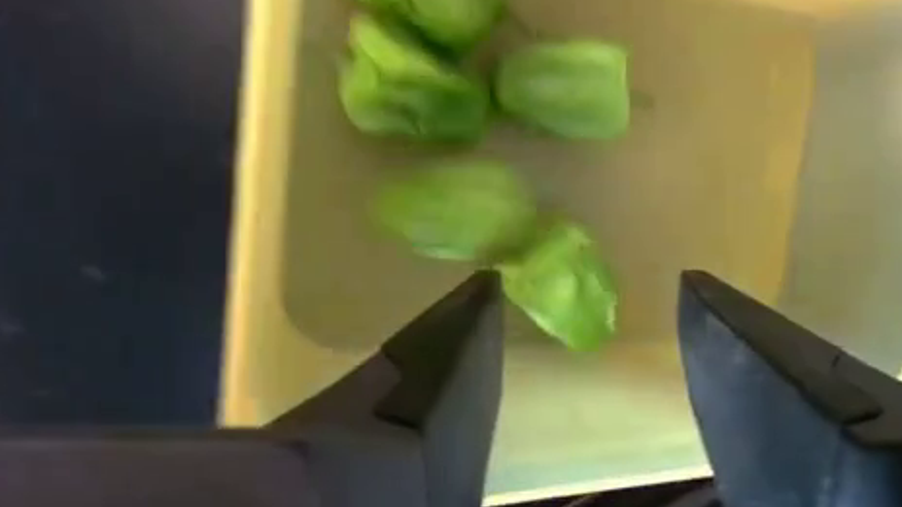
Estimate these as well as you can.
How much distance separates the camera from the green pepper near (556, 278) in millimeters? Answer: 148 mm
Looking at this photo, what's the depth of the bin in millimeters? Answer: 196 mm
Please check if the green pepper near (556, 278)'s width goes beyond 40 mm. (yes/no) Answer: No
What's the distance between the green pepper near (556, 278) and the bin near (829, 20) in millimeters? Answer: 124 mm
